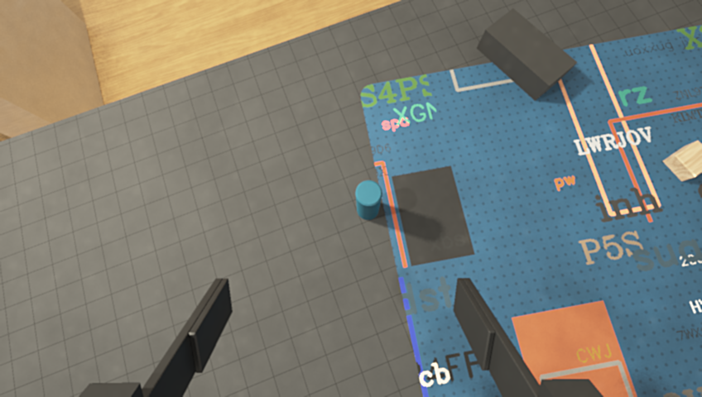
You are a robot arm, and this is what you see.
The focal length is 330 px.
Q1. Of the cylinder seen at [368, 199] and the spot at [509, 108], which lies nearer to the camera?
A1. the cylinder seen at [368, 199]

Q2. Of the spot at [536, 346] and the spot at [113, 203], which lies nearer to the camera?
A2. the spot at [536, 346]

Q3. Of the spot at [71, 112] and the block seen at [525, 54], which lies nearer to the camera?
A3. the block seen at [525, 54]

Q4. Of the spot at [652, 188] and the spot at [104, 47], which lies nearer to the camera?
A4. the spot at [652, 188]

